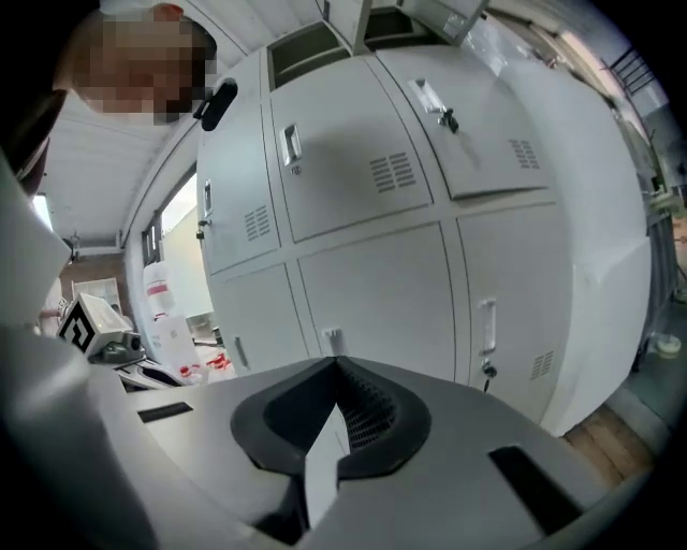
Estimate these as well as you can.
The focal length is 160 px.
Seen from the camera, the spot at pixel (395, 223) lies at a depth of 256 millimeters.
By my estimate, the spot at pixel (301, 199) is 294 millimeters from the camera.
The spot at pixel (317, 131) is at a depth of 267 millimeters.
The front-to-back separation from the spot at pixel (397, 344) back to the spot at pixel (309, 328) is 44 millimeters.
Along the camera's viewing axis, the spot at pixel (402, 264) is 261 millimeters out.
The distance from the camera to the spot at pixel (428, 230) comes out to 243 millimeters.
